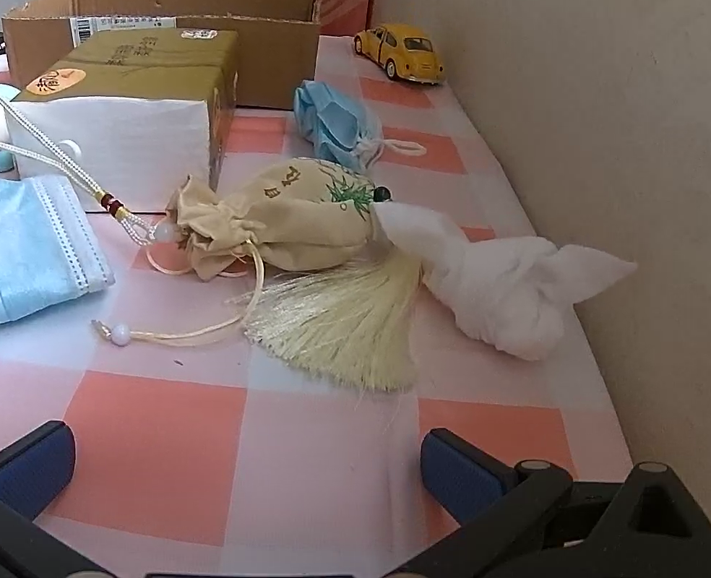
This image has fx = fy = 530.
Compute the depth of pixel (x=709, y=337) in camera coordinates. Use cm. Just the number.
15.6
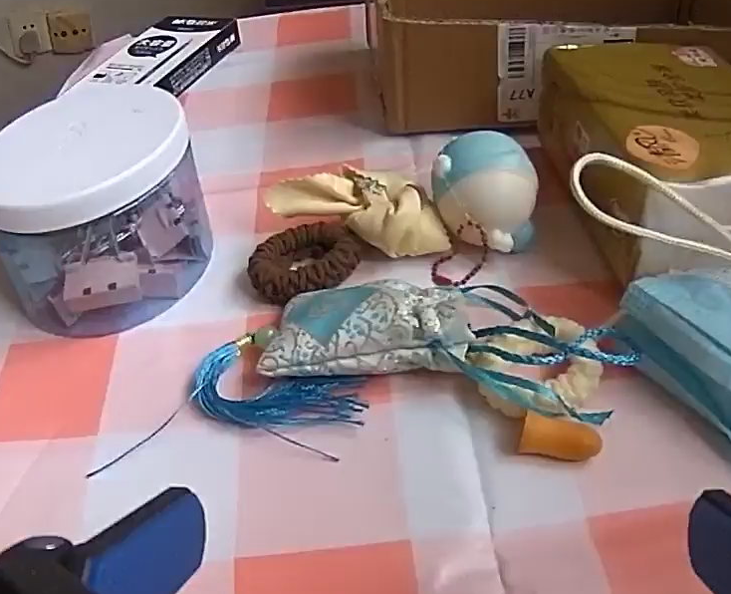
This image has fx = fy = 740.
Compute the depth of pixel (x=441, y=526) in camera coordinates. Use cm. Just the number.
22.2
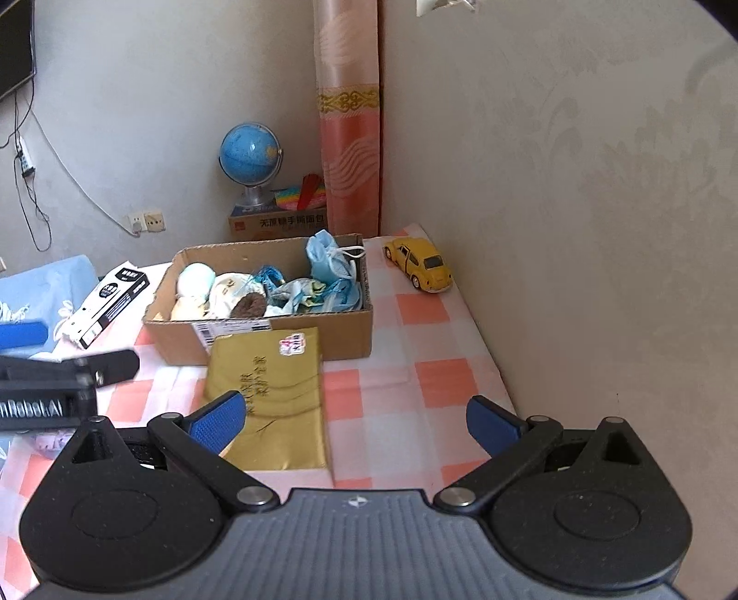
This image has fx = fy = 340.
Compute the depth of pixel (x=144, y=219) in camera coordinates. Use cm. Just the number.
120.3
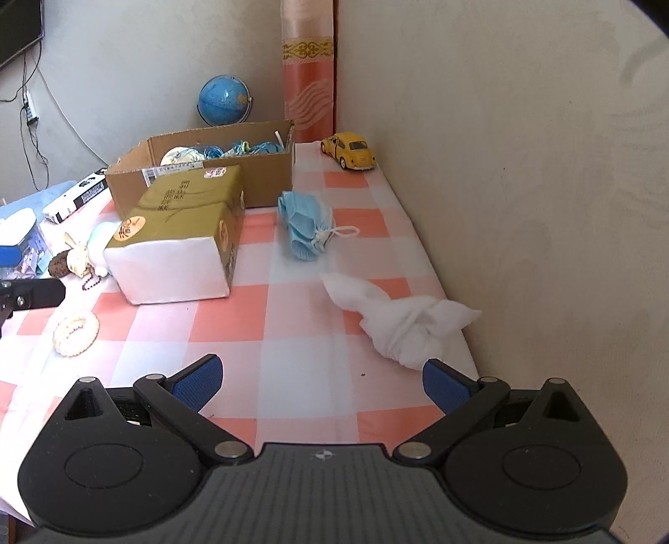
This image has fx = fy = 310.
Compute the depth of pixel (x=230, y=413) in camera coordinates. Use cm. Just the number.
16.5
